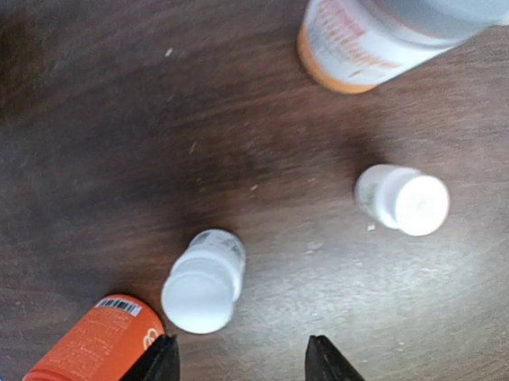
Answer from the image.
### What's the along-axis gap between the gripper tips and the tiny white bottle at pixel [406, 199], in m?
about 0.037 metres

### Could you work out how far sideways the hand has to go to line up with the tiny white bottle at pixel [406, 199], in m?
0.066 metres to the right

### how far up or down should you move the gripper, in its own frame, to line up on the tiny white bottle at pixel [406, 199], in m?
0.039 metres up

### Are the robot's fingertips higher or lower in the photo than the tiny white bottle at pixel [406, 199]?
lower

